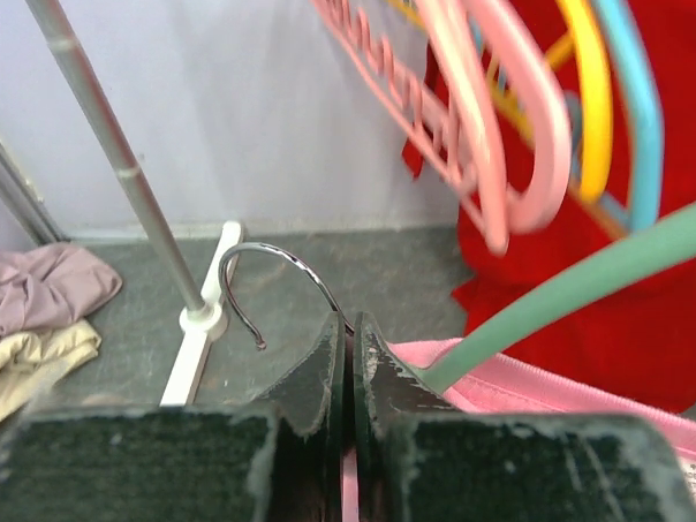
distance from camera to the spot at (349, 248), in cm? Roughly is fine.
Somewhere near 70 centimeters.
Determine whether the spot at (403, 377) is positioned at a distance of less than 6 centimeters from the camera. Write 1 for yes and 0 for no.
0
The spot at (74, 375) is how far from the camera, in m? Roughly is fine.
0.57 meters.
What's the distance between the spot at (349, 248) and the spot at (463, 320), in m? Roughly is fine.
Estimated: 0.21 meters.
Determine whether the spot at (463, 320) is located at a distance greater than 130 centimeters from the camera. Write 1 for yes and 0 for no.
0
